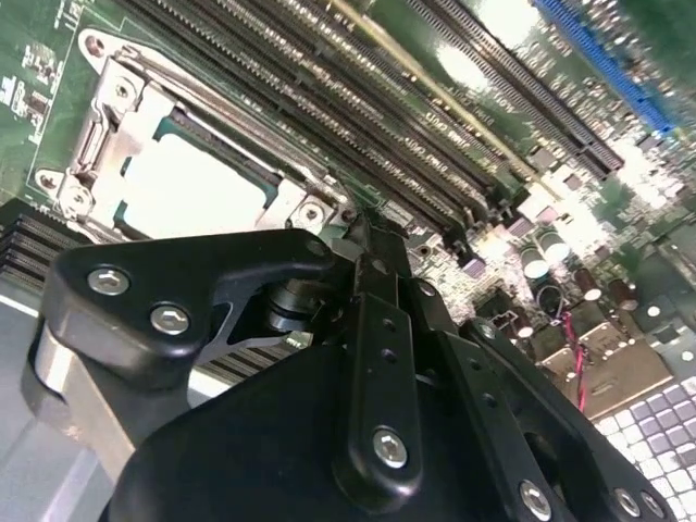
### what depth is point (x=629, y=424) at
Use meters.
0.153

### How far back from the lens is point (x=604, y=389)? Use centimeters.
16.4

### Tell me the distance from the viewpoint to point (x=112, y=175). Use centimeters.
14.4

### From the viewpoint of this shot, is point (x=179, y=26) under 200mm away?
yes

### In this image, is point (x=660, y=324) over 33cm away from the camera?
no

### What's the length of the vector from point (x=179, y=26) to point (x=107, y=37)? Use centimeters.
2.3

